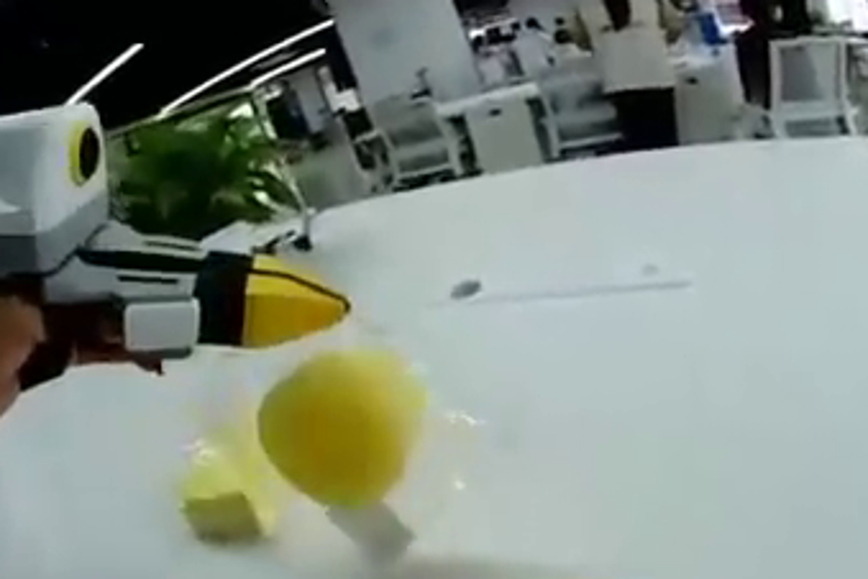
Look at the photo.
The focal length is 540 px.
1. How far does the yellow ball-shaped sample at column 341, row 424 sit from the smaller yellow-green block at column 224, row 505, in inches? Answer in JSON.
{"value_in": 6.0}
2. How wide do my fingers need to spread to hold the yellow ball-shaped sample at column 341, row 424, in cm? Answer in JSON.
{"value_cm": 8.4}
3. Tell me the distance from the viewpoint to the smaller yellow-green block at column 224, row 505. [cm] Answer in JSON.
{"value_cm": 35.5}
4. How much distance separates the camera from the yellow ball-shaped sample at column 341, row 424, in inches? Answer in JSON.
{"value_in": 9.9}
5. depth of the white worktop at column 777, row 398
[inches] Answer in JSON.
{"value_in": 11.3}
